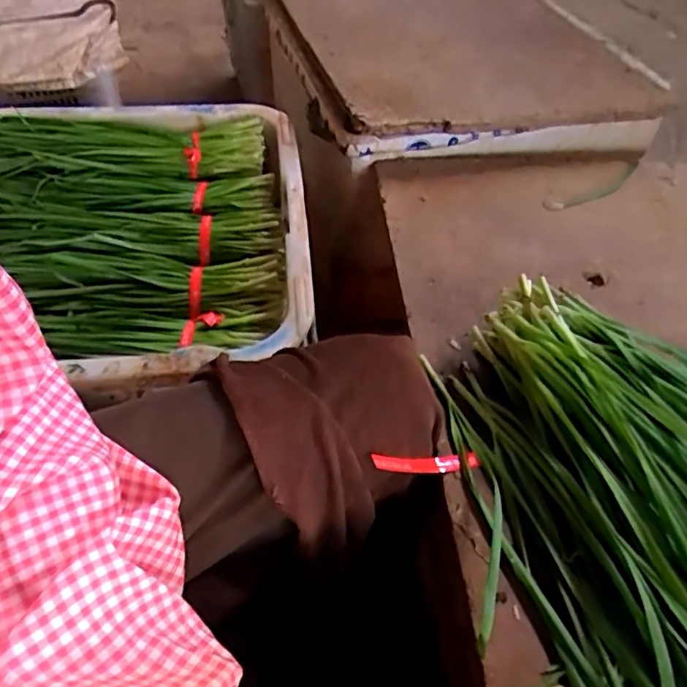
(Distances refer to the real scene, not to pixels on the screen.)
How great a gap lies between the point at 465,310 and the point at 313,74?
1.374 ft

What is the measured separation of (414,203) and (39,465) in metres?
0.484

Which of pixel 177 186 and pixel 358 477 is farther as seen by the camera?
pixel 177 186

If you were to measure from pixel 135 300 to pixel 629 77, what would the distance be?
0.812 m

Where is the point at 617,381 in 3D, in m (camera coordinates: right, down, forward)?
(0.198, 0.027, 0.406)

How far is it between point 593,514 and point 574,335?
0.136m

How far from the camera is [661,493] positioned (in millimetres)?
367

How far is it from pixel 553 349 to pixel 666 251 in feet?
0.910

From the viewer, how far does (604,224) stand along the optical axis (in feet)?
2.116

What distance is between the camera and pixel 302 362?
15.89 inches

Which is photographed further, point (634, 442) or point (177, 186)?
point (177, 186)

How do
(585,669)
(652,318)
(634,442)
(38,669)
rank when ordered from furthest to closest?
(652,318)
(634,442)
(585,669)
(38,669)

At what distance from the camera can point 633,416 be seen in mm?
394

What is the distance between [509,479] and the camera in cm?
40.9

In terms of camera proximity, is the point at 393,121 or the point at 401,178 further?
the point at 401,178

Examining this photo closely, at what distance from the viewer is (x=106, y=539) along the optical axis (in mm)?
304

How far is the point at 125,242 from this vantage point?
62.4 centimetres

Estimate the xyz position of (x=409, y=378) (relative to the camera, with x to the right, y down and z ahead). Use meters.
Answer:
(0.049, 0.026, 0.419)

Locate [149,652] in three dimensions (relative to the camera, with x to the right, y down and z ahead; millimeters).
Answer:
(-103, 164, 298)

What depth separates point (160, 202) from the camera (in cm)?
69.3

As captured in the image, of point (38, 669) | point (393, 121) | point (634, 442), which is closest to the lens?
point (38, 669)

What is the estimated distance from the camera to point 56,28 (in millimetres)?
910

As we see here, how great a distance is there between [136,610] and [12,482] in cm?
9.6
